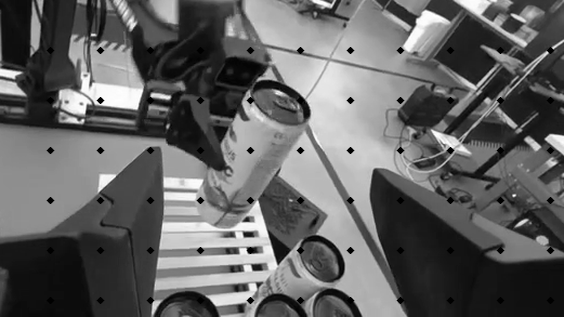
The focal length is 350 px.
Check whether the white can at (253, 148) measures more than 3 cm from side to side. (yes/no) yes
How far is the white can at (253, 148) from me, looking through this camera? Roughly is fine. around 29 cm
